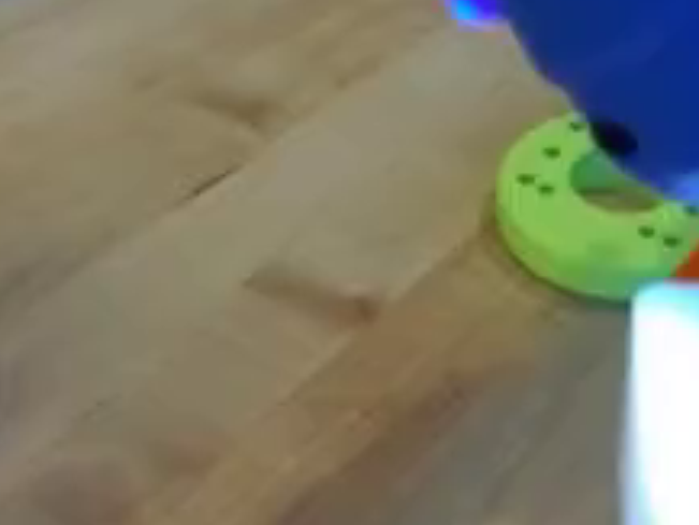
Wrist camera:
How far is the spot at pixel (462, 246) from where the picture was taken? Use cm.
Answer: 41.6 cm
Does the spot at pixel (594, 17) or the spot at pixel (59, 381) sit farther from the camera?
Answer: the spot at pixel (59, 381)
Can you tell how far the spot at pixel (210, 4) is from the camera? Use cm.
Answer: 53.6 cm
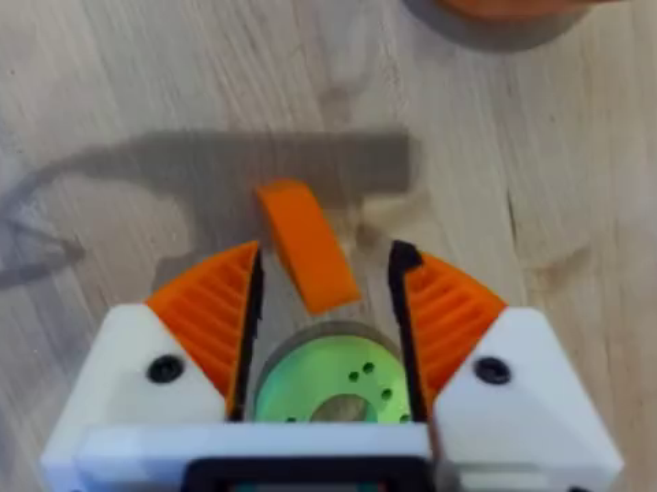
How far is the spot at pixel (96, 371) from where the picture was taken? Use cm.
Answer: 13.8 cm
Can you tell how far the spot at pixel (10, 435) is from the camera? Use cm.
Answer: 24.3 cm
